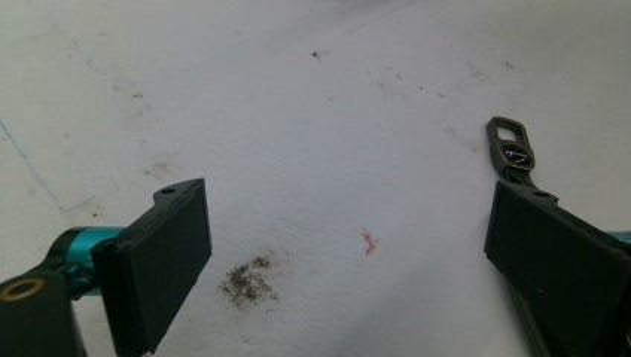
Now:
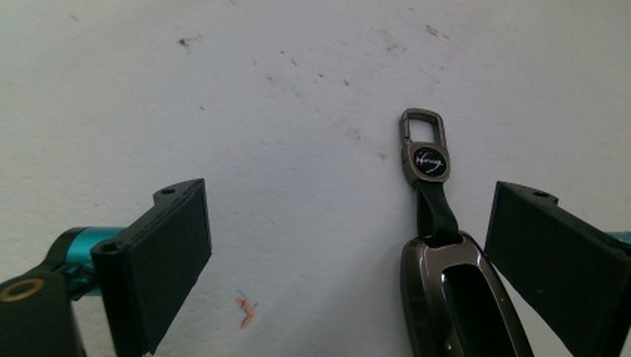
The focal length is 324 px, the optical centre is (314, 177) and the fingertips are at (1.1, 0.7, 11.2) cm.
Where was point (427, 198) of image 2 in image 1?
[516, 180]
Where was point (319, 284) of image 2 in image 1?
[427, 234]
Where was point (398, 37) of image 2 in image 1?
[481, 67]
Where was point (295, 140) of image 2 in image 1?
[403, 130]
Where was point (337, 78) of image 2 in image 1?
[433, 91]
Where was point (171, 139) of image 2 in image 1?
[309, 117]
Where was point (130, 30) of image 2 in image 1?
[276, 43]
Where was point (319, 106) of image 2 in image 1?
[420, 108]
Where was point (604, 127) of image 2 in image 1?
out of view
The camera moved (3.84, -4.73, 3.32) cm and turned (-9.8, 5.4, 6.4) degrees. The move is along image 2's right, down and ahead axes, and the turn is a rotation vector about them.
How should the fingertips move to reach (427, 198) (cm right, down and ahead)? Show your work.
Same point in image 1: (516, 180)
Lens distortion: small
Without the rotation = (516, 180) rotated by (9.8, -5.4, -6.4) degrees = (475, 105)
Shift in y = 105 - 198 = -93 px
Pixels from centre = 105 - 177 = -72 px
Depth = (focal length * move down - pixels from centre * move ahead) / shift = (324 * (-4.73) - (-72) * 3.32) / (-93) = (-1532.52 - (-239.04)) / (-93) = -1293.48 / (-93) = 13.9 cm
Right of the camera = (x - centre x) * depth / focal length = (427 - 314) * 13.9 / 324 = 4.8 cm
Down from the camera = (y - centre y) * depth / focal length = (198 - 177) * 13.9 / 324 = 0.9 cm
Offset = (right, down, depth) - fingertips = (4.8, 0.9, 13.9) - (1.1, 0.7, 11.2) = (3.7, 0.2, 2.7) cm
If I closed now, would that point be between the fingertips? no
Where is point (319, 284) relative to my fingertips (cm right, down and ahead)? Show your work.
Same point in image 1: (427, 234)
Lens distortion: small
Without the rotation = (427, 234) rotated by (9.8, -5.4, -6.4) degrees = (395, 167)
Shift in y = 167 - 284 = -117 px
Pixels from centre = 167 - 177 = -10 px
Depth = (focal length * move down - pixels from centre * move ahead) / shift = (324 * (-4.73) - (-10) * 3.32) / (-117) = (-1532.52 - (-33.2)) / (-117) = -1499.32 / (-117) = 12.8 cm
Right of the camera = (x - centre x) * depth / focal length = (319 - 314) * 12.8 / 324 = 0.2 cm
Down from the camera = (y - centre y) * depth / focal length = (284 - 177) * 12.8 / 324 = 4.2 cm
Offset = (right, down, depth) - fingertips = (0.2, 4.2, 12.8) - (1.1, 0.7, 11.2) = (-0.9, 3.5, 1.6) cm
If I closed now, would that point be between the fingertips? no
